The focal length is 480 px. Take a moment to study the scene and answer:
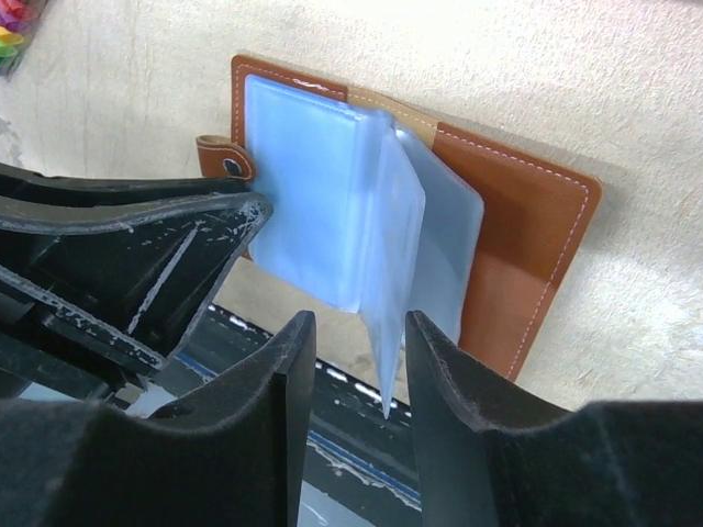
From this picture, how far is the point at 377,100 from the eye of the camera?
182 millimetres

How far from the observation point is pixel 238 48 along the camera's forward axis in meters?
0.206

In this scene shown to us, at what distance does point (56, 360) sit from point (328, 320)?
12.9 cm

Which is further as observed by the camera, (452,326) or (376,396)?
(376,396)

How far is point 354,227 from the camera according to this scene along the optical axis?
0.664ft

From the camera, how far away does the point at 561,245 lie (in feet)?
0.542

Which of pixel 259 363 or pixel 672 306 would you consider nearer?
pixel 259 363

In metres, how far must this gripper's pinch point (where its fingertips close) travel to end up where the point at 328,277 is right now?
0.074

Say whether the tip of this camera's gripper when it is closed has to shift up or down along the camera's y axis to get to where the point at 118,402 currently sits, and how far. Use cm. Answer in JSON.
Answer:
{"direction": "down", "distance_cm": 3.3}

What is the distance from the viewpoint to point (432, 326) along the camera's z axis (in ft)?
0.411

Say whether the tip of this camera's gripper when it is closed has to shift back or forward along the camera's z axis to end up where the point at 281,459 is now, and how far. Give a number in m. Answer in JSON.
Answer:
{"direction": "back", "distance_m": 0.064}

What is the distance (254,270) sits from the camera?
10.54 inches

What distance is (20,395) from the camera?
0.551ft

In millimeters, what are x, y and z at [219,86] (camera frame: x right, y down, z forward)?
(-61, -81, 221)

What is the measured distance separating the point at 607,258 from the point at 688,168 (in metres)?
0.038

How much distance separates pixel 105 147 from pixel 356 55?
18.3 cm

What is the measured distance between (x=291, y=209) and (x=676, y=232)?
14.8cm

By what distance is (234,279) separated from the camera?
0.281 m

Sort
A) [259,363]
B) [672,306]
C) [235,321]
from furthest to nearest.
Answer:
[235,321]
[672,306]
[259,363]

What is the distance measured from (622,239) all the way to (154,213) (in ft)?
0.542

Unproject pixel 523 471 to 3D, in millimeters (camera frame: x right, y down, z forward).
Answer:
(17, 21, 47)

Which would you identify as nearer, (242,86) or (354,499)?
(242,86)

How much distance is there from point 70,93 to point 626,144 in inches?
11.42

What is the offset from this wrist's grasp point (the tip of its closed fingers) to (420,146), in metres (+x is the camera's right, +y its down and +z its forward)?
(0.023, -0.061, 0.026)

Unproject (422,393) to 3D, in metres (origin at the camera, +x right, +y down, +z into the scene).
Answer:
(0.015, 0.028, 0.102)

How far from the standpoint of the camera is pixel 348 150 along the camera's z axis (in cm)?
18.8

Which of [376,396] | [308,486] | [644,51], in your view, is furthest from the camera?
[308,486]
